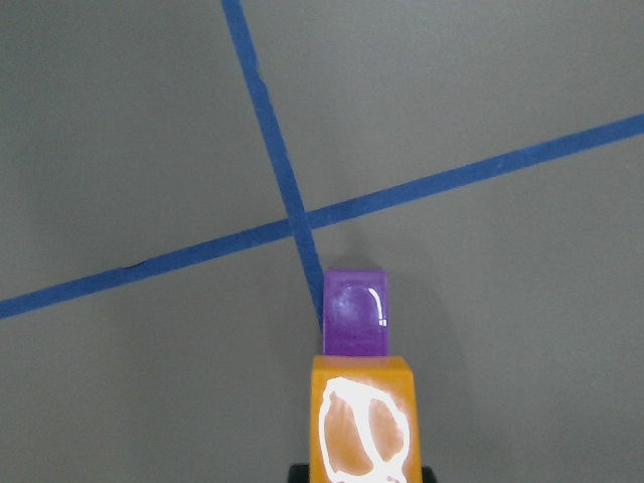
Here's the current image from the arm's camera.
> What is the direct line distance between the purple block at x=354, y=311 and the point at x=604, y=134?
15.7 centimeters.
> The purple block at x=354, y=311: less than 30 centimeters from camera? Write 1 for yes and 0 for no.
1
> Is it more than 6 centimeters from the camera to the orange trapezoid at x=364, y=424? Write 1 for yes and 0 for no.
1
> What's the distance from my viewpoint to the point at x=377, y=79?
24.6 centimeters.
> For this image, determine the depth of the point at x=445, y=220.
24.6 centimeters.
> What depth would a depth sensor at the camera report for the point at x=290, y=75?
25.0 centimeters.
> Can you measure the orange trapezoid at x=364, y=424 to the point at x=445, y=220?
12.8 centimeters.
